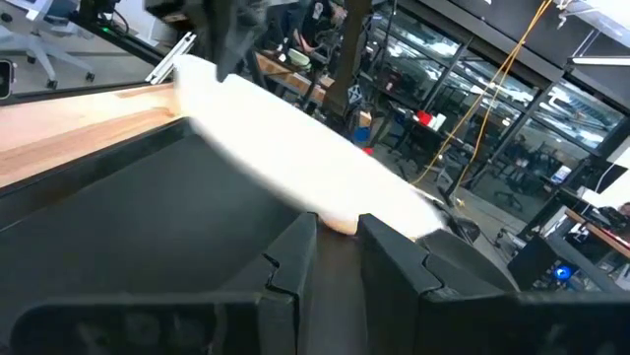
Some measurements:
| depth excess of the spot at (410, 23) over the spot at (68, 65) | 2.0 m. |
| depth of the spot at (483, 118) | 4.6 m. |
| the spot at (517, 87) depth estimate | 4.4 m. |
